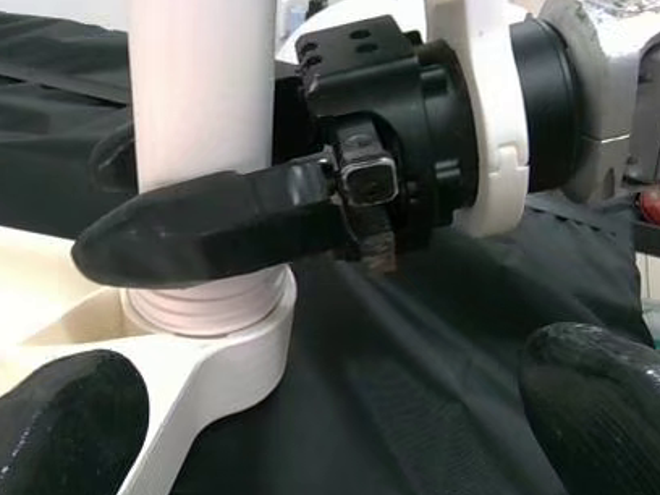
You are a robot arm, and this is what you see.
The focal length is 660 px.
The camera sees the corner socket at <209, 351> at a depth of nineteen centimetres.
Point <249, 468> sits nineteen centimetres from the camera.
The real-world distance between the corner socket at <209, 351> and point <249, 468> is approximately four centimetres.
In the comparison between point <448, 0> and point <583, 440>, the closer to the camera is point <583, 440>.
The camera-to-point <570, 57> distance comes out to seventeen centimetres.
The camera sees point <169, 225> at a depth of sixteen centimetres.
